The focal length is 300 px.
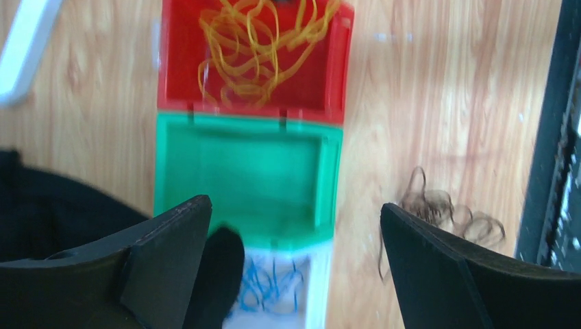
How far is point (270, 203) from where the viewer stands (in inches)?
13.99

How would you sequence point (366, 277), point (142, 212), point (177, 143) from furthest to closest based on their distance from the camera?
1. point (142, 212)
2. point (366, 277)
3. point (177, 143)

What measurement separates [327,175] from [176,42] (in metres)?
0.199

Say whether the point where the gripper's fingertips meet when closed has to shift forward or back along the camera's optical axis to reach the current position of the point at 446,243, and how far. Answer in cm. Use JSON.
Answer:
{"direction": "back", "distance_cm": 5.8}

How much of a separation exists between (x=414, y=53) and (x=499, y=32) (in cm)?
8.9

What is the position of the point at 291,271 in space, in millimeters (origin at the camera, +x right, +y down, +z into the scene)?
(-5, 126, 359)

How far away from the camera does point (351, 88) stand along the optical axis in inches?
13.16

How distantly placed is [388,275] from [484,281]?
31.0 centimetres

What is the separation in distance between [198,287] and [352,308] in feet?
0.789

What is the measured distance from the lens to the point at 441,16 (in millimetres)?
315

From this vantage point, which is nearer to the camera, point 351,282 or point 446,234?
point 446,234

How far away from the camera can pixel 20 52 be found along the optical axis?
359mm

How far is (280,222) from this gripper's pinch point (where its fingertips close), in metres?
0.185

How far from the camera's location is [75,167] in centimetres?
38.7

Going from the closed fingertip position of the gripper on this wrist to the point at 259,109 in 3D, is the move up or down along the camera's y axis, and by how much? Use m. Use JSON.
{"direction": "up", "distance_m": 0.071}

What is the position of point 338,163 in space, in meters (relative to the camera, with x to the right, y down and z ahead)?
(0.045, -0.004, 0.312)

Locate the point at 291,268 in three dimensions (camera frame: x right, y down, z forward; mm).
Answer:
(-5, 122, 358)

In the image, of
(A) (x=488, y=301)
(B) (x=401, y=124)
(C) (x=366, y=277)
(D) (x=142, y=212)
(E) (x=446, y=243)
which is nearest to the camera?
(A) (x=488, y=301)

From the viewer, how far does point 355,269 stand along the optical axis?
0.354 meters

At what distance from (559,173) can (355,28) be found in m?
0.275

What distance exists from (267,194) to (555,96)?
335 millimetres

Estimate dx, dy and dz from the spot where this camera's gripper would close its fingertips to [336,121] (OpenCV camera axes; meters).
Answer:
(0.042, -0.065, 0.151)

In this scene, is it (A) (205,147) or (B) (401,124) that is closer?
(B) (401,124)

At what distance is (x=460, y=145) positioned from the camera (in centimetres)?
32.6

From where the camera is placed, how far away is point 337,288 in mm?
359

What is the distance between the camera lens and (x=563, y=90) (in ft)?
1.033

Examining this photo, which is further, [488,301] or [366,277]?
[366,277]
